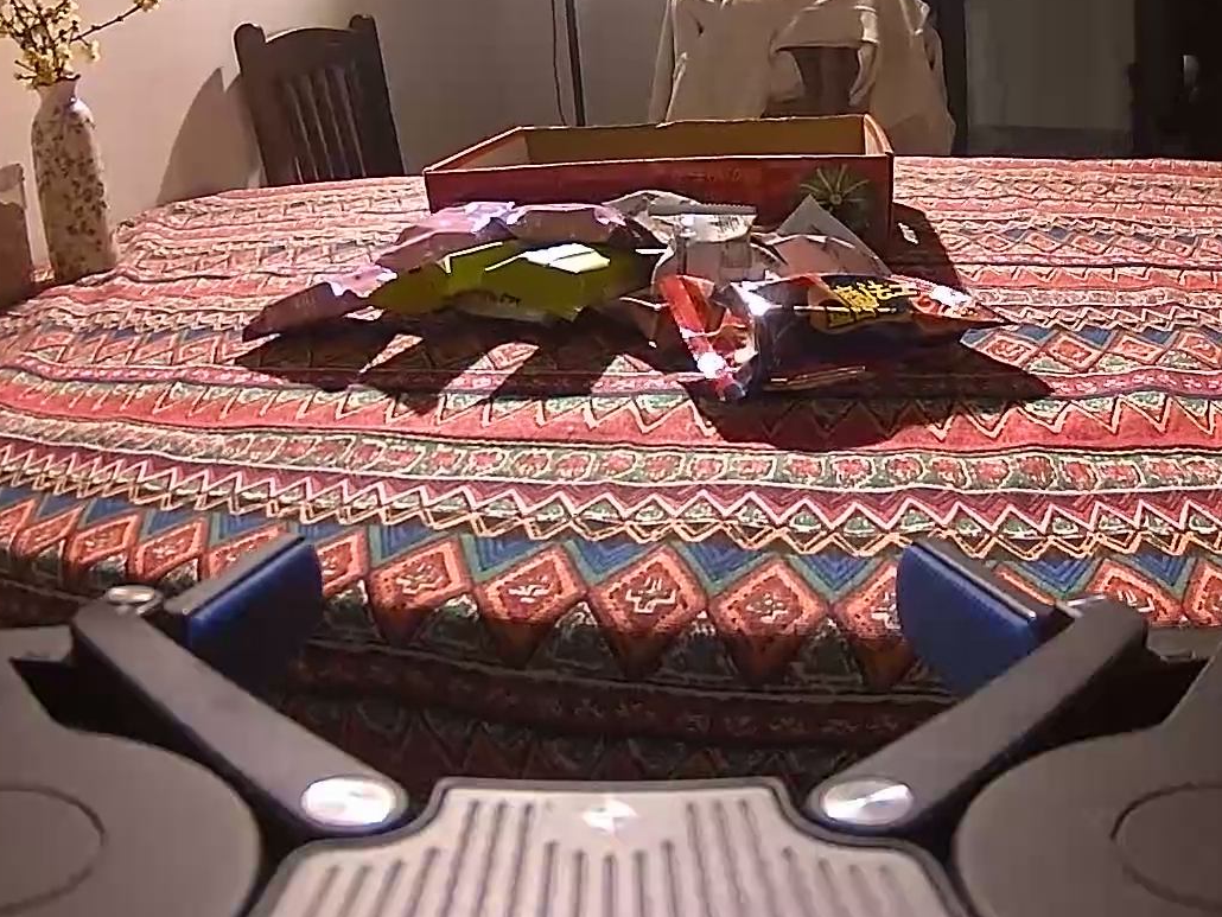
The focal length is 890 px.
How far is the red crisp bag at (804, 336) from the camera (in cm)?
41.3
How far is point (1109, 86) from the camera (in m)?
2.049
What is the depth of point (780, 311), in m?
0.376
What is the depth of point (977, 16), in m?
2.077
